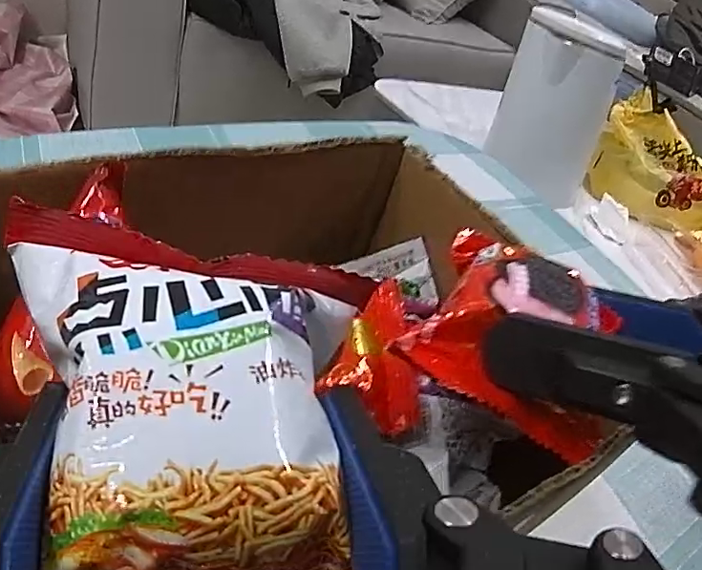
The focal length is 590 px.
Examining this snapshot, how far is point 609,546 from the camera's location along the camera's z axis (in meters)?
0.076

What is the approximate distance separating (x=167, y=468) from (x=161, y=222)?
0.140 metres

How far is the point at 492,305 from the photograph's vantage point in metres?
0.144

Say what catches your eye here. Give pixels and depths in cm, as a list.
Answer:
- white noodle-snack bag (186, 400): 9.9 cm

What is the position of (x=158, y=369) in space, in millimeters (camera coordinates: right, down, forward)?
(-34, 16, 101)

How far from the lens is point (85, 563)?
0.258ft

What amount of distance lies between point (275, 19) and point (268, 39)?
0.046 metres

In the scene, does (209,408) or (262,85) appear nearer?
(209,408)

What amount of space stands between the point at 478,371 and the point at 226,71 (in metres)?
1.182

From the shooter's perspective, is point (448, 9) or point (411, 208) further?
point (448, 9)

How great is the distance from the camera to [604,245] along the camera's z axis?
2.269 feet

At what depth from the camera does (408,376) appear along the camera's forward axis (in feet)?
0.537

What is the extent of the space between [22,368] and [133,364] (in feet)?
0.228

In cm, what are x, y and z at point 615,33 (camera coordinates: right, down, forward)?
(105.1, -88.9, 192.1)

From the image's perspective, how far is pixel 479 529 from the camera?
0.266 feet

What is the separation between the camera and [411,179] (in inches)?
10.03

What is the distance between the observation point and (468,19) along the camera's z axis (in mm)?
1763
